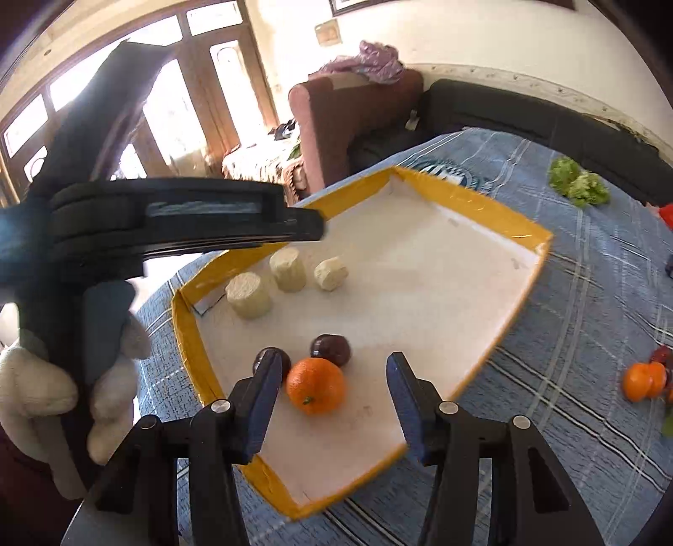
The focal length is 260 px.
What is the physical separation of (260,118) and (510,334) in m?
3.410

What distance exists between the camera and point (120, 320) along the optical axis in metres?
0.078

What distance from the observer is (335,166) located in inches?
52.25

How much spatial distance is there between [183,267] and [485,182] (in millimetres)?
452

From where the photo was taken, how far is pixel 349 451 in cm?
14.4

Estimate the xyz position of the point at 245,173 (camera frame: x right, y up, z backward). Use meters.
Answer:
(-0.763, 1.021, -2.008)

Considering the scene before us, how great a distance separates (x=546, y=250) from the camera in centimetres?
16.9

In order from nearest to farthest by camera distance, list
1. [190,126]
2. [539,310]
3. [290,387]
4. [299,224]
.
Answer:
[299,224]
[290,387]
[539,310]
[190,126]

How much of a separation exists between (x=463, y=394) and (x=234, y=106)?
3.329m

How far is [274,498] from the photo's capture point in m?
0.098

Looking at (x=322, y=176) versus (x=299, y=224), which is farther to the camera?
(x=322, y=176)

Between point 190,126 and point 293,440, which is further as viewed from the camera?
point 190,126

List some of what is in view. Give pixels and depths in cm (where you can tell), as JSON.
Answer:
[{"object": "orange", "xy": [316, 391], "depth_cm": 14.5}, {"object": "plum", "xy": [661, 355]}]

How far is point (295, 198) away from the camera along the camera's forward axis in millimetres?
1640

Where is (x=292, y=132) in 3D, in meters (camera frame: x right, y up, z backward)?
(-0.341, 1.367, -1.922)

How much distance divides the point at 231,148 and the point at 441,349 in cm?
321.3

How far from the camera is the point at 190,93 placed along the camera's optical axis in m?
1.857

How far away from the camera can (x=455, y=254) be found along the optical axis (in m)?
0.243
